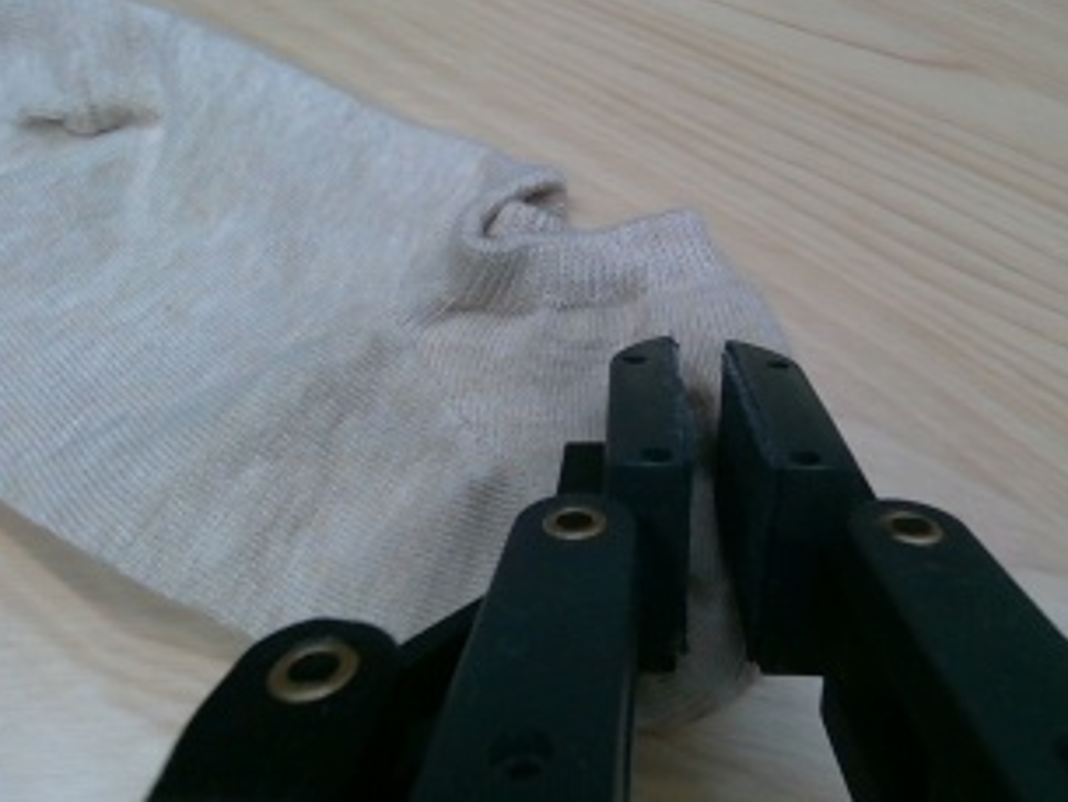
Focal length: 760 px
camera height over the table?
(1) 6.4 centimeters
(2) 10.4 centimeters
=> 2
